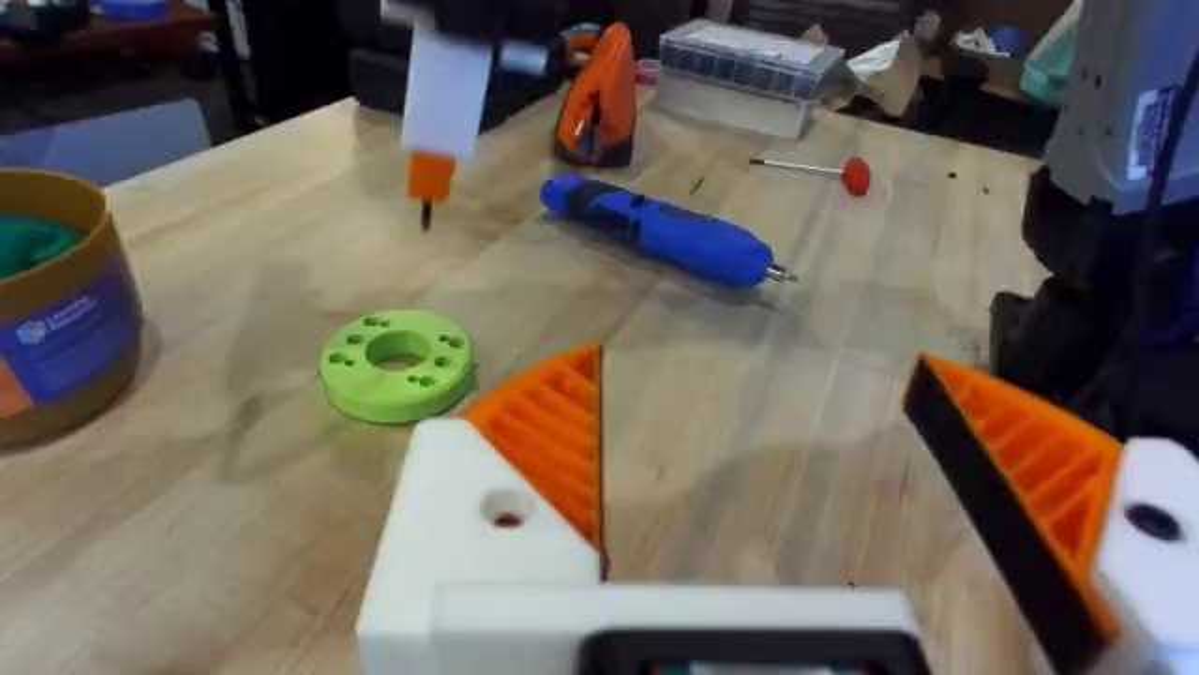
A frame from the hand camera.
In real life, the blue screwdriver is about twenty-two centimetres long.
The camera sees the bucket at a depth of thirty-three centimetres.
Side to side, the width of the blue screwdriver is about four centimetres.
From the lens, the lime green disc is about forty-three centimetres away.
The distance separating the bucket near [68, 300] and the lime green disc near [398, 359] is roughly seventeen centimetres.
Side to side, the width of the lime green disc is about nine centimetres.
